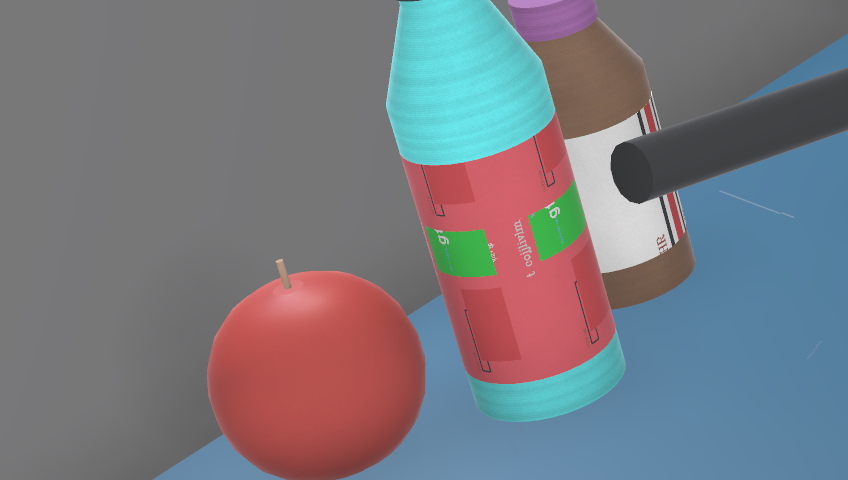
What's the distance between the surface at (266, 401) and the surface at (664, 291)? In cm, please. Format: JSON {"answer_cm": 17.3}
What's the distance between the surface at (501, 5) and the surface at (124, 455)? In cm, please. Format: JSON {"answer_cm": 22.9}
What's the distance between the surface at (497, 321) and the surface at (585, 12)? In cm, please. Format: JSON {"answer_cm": 12.2}
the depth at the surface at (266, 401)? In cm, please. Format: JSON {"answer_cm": 94.6}
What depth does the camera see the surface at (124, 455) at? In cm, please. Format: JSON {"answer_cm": 101.2}
